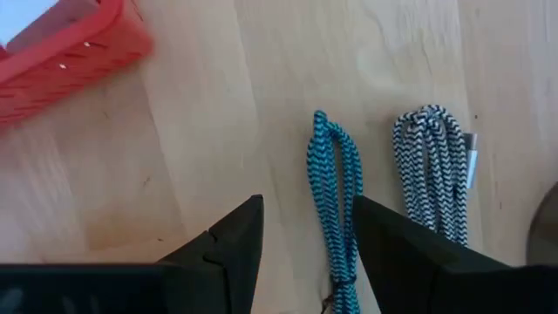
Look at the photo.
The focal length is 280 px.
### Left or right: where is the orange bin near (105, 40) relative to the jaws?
Left.

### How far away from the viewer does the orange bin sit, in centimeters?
8.7 cm.

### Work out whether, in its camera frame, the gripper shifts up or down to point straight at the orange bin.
Up.

